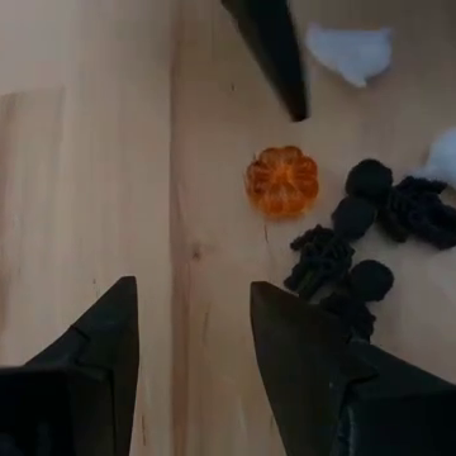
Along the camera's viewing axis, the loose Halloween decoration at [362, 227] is 5 inches out.
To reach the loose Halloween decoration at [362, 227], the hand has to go right.
